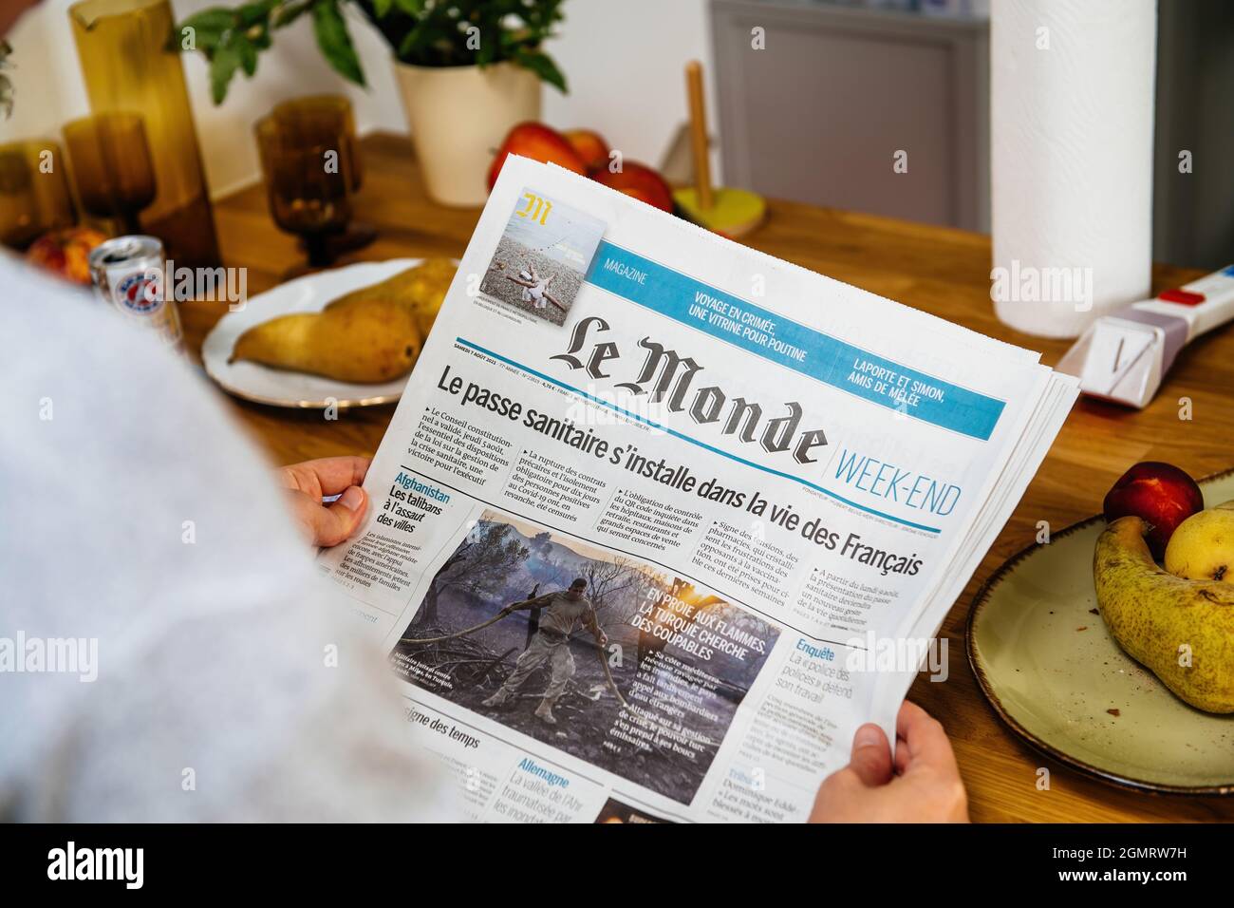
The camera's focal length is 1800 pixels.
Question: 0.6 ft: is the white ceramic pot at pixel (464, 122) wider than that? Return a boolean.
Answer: False

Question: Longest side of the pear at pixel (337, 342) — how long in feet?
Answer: 0.4

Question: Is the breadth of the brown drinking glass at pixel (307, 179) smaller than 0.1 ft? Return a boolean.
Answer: False

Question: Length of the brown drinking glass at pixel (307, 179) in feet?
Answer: 0.4

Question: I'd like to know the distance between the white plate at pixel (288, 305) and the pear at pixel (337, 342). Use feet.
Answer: 0.4

